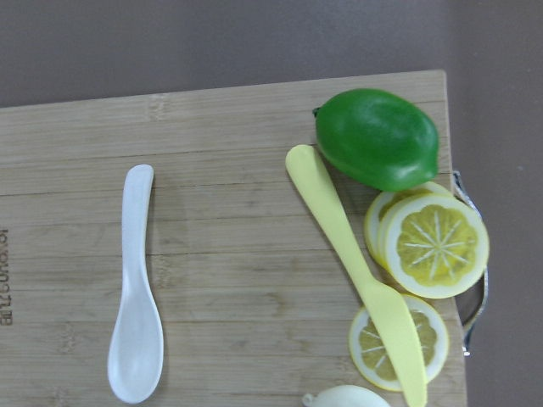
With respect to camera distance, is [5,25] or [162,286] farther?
[5,25]

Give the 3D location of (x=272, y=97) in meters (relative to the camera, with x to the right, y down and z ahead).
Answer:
(0.000, -0.070, 0.263)

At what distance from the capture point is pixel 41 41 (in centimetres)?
29.6

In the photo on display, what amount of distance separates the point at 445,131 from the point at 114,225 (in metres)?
0.23

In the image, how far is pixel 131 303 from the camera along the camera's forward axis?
0.872ft

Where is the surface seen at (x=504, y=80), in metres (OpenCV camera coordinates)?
(0.145, -0.076, 0.245)

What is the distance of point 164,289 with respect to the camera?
0.27 m

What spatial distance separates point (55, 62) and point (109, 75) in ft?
0.15

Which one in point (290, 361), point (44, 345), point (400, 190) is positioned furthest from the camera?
point (44, 345)

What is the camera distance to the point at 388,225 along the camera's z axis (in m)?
0.22

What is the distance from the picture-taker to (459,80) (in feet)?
0.81

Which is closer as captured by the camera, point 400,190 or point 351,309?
point 400,190

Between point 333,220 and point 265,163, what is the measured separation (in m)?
0.06

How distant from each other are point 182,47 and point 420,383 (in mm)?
269

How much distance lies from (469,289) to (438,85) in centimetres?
12.8

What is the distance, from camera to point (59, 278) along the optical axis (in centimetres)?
28.1

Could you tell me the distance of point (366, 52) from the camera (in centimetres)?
25.6

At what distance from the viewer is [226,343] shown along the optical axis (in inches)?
10.38

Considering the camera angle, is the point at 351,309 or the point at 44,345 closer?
the point at 351,309

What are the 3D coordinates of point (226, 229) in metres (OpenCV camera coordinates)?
(-0.031, 0.018, 0.266)

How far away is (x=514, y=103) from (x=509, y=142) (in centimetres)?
2.5

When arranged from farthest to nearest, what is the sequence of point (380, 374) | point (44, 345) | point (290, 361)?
point (44, 345) → point (290, 361) → point (380, 374)

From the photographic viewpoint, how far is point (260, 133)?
26.4 centimetres
